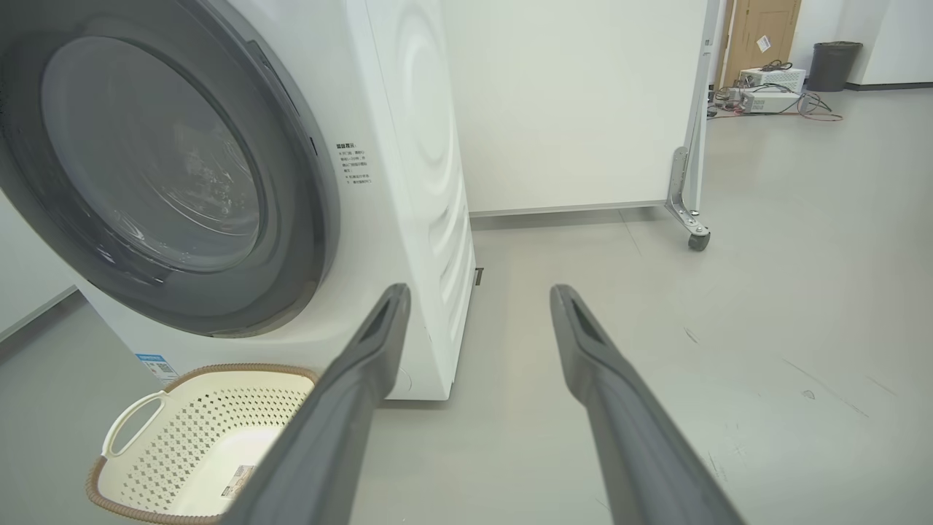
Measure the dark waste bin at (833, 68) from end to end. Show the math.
True span ≈ 26.8 cm
Endpoints: (830, 91), (838, 41)
Apparent span = √((838 - 830)² + (91 - 41)²) = 51 px
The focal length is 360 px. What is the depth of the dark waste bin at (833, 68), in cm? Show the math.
Depth = focal length × true span / apparent span = 360 × 26.8 / 51 = 189.2 cm
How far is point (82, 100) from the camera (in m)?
0.43
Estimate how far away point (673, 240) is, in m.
1.02
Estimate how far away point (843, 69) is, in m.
1.96
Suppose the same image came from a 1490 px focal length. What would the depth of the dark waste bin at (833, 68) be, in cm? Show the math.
Depth = focal length × true span / apparent span = 1490 × 26.8 / 51 = 783.0 cm
